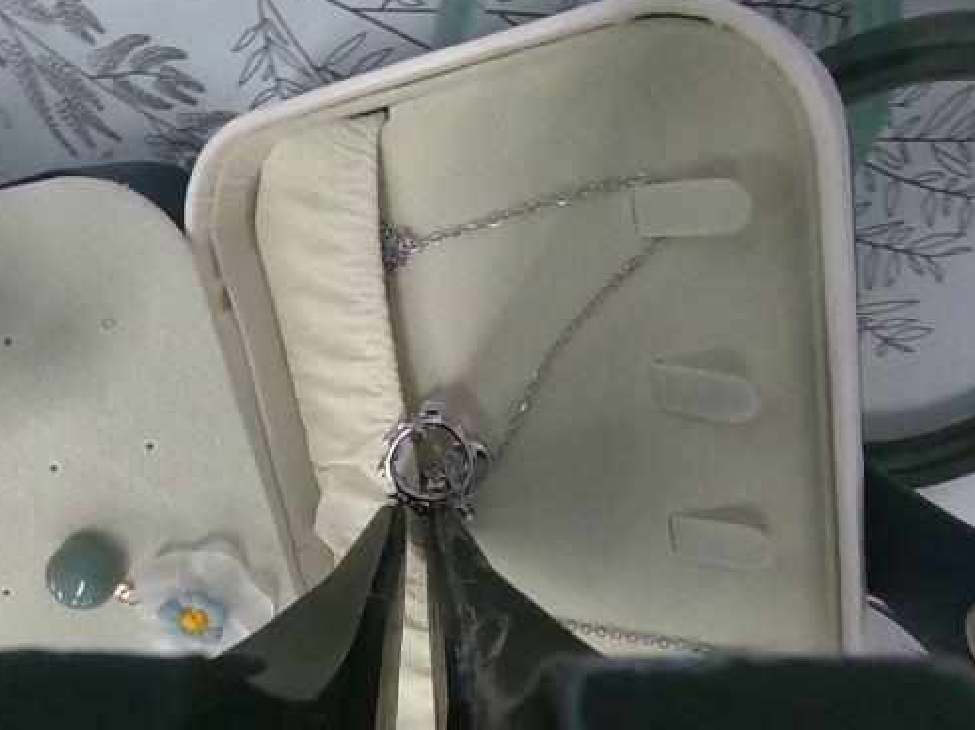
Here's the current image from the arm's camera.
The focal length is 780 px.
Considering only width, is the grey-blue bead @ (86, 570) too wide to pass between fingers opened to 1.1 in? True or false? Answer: false
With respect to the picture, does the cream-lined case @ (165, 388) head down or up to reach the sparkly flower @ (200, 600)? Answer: down
